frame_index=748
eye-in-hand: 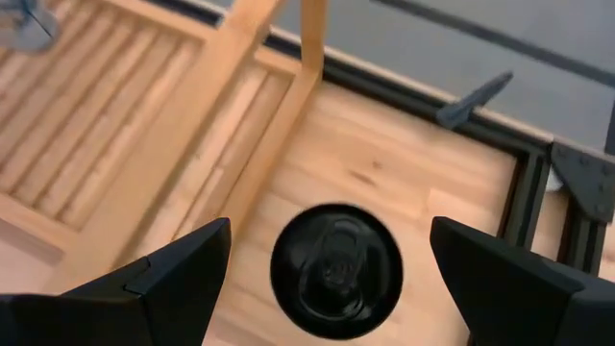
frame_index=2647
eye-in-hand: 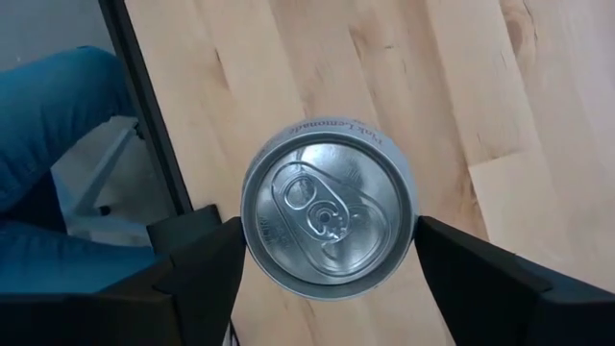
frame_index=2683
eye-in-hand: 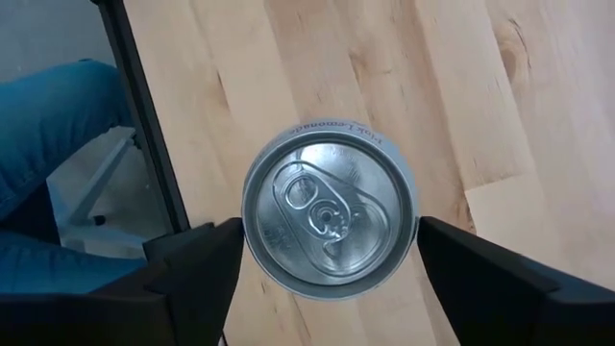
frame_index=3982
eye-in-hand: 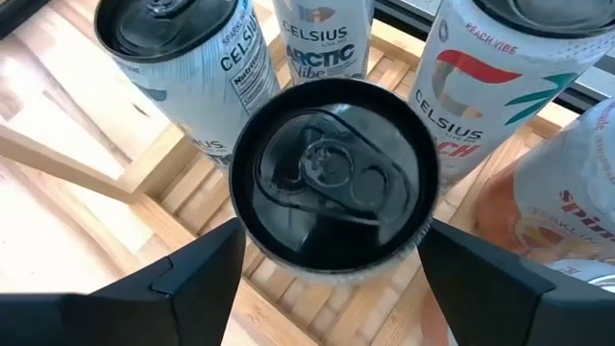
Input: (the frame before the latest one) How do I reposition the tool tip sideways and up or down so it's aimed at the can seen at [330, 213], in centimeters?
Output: left: 0.2 centimetres, up: 0.9 centimetres
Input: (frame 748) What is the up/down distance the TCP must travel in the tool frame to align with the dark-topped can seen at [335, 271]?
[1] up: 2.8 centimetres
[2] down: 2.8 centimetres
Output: 2
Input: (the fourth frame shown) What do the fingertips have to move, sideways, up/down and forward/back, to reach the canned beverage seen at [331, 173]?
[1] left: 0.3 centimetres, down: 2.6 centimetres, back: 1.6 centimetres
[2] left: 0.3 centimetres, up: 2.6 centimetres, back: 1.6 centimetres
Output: 2
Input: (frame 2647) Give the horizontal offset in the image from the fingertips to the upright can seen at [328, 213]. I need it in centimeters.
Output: left: 0.3 centimetres
